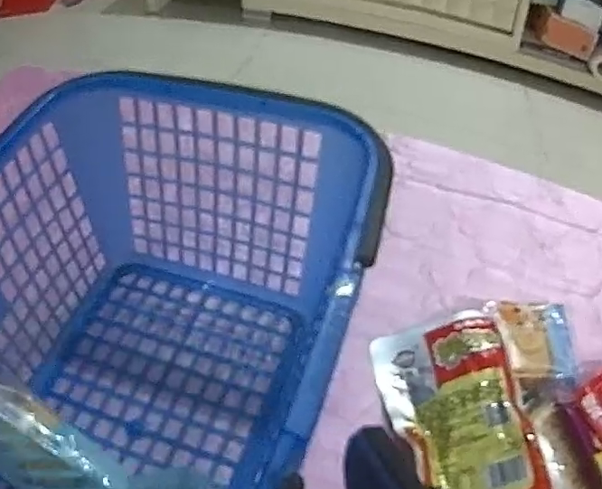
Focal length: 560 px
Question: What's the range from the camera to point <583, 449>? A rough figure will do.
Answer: ~26 centimetres

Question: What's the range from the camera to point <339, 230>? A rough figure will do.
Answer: ~26 centimetres

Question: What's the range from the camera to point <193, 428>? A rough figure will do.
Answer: ~27 centimetres

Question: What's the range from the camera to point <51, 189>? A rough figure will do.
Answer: ~27 centimetres

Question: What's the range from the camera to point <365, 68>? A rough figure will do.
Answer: ~139 centimetres

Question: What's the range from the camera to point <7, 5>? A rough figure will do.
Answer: ~155 centimetres

